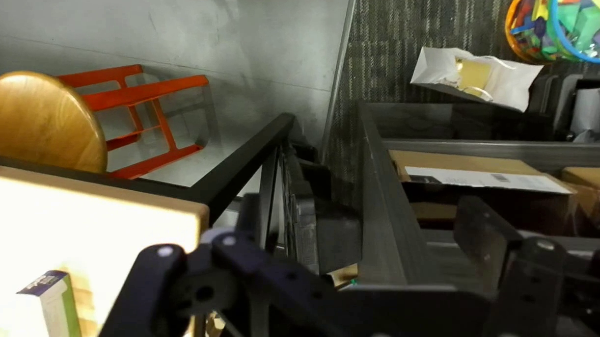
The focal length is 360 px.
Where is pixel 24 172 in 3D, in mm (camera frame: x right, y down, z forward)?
(-393, 6, 510)

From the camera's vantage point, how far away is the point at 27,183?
48.2cm

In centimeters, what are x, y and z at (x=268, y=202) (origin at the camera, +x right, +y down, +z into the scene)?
(-10.2, 11.2, 116.7)

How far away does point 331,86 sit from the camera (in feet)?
4.527

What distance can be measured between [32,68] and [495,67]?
179.1 centimetres

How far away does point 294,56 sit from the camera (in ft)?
4.499

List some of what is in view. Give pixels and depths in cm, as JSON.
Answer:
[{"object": "round wooden seat", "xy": [40, 117], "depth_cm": 82.6}]

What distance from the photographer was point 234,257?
106 mm

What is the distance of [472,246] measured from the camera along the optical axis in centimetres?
14.7

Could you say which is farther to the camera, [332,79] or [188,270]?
[332,79]

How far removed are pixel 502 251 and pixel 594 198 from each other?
0.591 meters

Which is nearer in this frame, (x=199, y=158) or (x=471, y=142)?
(x=471, y=142)

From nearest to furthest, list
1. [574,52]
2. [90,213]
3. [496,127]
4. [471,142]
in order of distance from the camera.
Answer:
[90,213], [471,142], [574,52], [496,127]

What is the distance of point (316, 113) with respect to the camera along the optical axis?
141.1 centimetres

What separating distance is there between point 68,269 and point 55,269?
2.0 centimetres

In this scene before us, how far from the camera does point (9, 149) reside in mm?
863

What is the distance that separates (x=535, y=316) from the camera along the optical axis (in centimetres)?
7.8

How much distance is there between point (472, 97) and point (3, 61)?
188.7cm
